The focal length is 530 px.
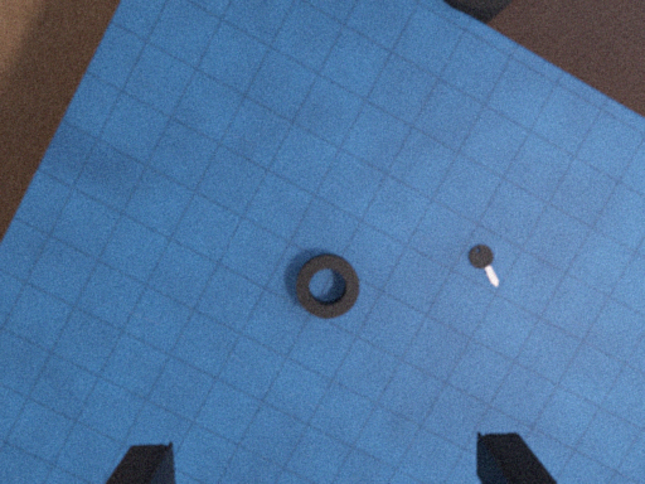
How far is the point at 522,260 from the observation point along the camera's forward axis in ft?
1.554

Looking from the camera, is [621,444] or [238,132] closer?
[238,132]

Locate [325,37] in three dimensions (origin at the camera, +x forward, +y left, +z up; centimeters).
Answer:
(44.9, -0.3, 17.5)

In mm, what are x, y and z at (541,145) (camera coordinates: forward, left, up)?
(465, -193, 85)

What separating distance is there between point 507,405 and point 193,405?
0.288 m

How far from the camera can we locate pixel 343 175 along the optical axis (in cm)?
46.1

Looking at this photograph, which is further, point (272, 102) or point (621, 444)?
point (621, 444)

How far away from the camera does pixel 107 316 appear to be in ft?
1.526

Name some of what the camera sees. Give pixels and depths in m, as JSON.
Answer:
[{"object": "key", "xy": [483, 260], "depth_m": 0.469}]

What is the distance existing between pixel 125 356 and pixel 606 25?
2.718 ft

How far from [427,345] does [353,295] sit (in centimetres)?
8.8

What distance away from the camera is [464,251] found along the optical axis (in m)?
0.471

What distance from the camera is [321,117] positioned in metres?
0.456

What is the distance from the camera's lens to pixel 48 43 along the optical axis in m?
0.809

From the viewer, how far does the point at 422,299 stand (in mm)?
474

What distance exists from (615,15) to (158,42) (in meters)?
0.683

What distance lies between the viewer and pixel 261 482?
19.07 inches
